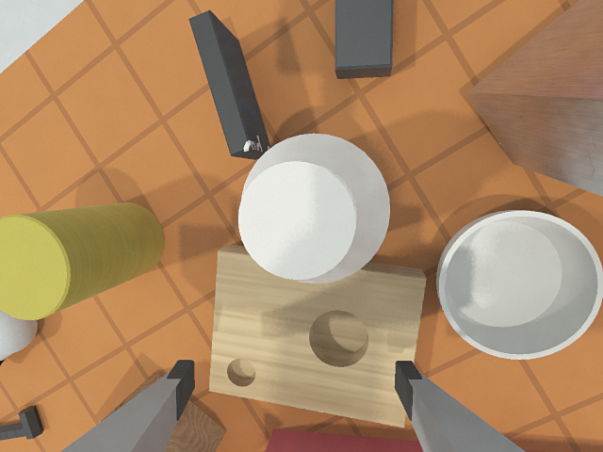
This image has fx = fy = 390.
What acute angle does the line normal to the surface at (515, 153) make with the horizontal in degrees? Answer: 0 deg
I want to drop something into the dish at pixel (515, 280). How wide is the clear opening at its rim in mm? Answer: 63 millimeters
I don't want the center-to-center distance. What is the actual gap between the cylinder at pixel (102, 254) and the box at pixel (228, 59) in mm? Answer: 67 millimeters
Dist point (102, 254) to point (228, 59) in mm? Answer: 102 millimeters
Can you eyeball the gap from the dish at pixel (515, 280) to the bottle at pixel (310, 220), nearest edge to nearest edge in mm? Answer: 34 millimeters
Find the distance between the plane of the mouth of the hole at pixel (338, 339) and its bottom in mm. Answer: 14 millimeters
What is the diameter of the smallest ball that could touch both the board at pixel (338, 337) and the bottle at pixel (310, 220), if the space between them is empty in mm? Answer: 6 millimeters
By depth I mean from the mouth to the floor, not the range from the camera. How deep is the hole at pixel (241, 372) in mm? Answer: 8 millimeters
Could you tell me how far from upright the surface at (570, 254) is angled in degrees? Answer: 19 deg
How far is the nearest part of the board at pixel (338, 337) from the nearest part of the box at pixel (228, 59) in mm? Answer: 48 millimeters
